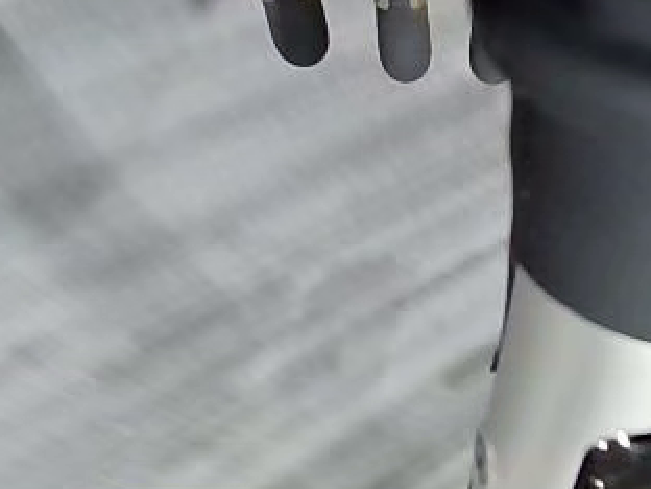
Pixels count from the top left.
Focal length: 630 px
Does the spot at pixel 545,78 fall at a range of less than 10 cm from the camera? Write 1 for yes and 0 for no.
1
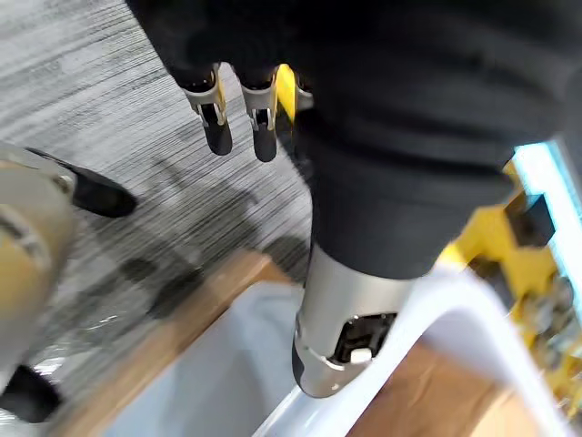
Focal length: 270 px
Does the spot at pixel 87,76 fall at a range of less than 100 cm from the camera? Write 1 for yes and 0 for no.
1
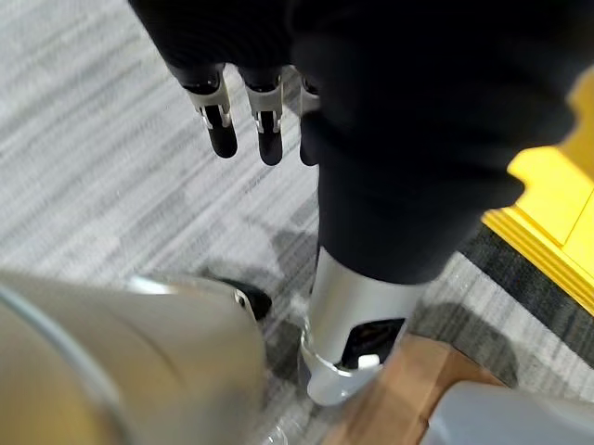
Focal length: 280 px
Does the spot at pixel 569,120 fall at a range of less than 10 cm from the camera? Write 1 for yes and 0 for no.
1
